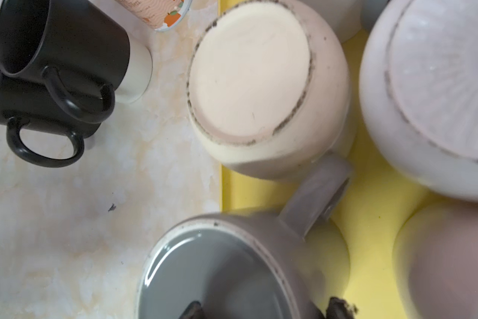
> Could a small leftward step, from the camera's view, help line the gripper up with the pale pink mug?
no
> Suppose the arm on whichever side of the frame is closer handles the pale pink mug. Is that the right-side arm?
yes
